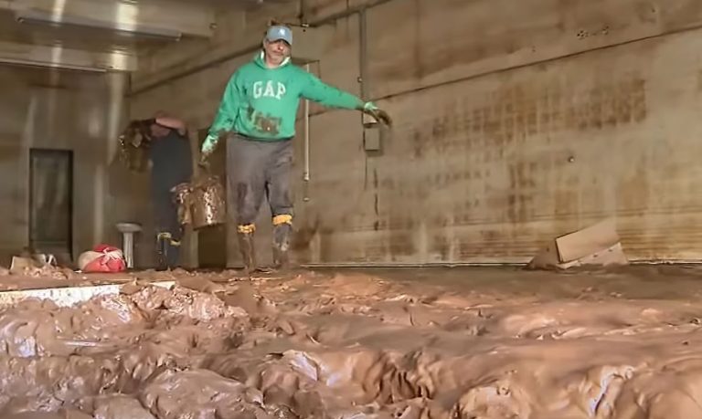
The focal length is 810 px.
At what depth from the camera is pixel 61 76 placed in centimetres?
1025

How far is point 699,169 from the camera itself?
14.5ft

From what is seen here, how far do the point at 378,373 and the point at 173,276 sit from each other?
8.06 feet

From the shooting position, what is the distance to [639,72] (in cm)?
469

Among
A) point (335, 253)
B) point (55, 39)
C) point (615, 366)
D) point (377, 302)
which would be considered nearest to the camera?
point (615, 366)

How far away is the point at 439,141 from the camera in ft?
19.8

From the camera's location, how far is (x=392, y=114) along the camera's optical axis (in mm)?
6488

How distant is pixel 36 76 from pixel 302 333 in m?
8.94

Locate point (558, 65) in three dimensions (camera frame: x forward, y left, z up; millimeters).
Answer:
(5148, -1318, 915)

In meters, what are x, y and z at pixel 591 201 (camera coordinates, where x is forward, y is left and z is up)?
(4.95, -1.47, 0.05)

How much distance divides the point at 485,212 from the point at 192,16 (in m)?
4.24

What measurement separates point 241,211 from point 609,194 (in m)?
2.31

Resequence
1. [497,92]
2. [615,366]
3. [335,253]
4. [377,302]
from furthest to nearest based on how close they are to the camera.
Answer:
[335,253]
[497,92]
[377,302]
[615,366]

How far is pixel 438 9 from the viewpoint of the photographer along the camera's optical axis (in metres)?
6.06

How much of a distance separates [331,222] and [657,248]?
10.3 feet

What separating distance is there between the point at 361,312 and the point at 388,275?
180cm

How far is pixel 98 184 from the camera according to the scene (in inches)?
413

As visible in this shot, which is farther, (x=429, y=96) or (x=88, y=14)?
(x=88, y=14)

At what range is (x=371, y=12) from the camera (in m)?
6.68

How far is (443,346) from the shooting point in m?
1.95

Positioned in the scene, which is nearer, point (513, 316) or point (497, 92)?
point (513, 316)

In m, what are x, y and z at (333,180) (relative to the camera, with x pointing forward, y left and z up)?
(7.09, 0.16, 0.26)

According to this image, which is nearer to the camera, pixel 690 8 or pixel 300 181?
pixel 690 8
